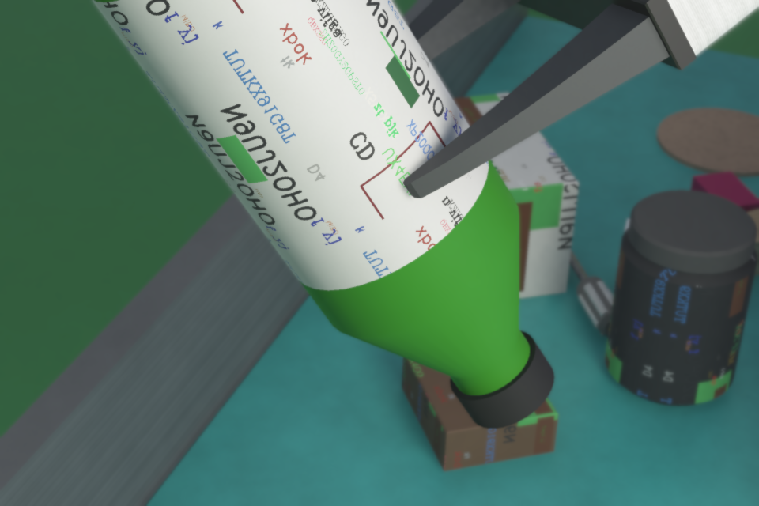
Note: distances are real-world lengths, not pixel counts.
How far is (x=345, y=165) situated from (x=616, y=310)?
521 mm

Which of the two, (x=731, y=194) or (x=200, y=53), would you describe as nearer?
(x=200, y=53)

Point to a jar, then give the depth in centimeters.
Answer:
(681, 297), 84.4 centimeters

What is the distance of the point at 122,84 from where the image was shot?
2770mm

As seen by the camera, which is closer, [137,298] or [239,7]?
[239,7]

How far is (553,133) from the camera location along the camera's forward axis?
1176 mm

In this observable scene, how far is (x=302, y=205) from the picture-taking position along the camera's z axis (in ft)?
1.304

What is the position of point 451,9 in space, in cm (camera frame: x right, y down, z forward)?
(2.2, -7.5, 46.0)

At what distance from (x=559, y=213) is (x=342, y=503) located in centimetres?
25.1

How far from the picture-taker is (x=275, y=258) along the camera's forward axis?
35.83 inches

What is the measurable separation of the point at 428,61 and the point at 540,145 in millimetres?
578

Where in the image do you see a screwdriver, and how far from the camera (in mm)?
(593, 296), 954 mm

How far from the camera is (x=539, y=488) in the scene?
2.714ft

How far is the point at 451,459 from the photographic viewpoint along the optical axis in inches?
32.76

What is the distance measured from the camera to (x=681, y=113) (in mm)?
1202

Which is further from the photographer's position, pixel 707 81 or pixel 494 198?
pixel 707 81

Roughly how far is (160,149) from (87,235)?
29.2 cm

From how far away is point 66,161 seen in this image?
2525 millimetres

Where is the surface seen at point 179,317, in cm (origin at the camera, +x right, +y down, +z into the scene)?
(-10.6, 3.4, 79.7)
